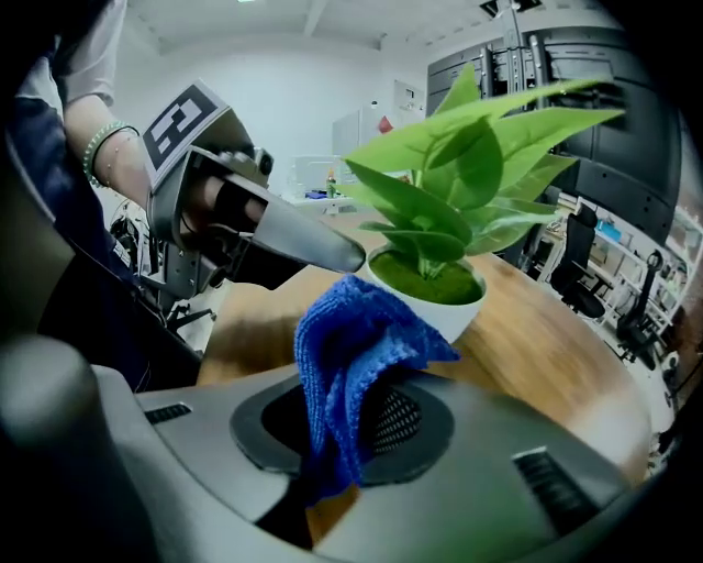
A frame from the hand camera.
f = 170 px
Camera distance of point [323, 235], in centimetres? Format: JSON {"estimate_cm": 10.2}
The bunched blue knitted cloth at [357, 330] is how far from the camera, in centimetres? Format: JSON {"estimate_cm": 7.7}
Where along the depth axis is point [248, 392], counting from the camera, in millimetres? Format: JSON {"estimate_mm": 57}
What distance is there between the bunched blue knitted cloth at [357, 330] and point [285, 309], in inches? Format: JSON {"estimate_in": 6.0}
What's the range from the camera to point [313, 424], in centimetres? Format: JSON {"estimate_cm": 6.8}
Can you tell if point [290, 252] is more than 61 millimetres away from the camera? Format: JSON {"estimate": true}
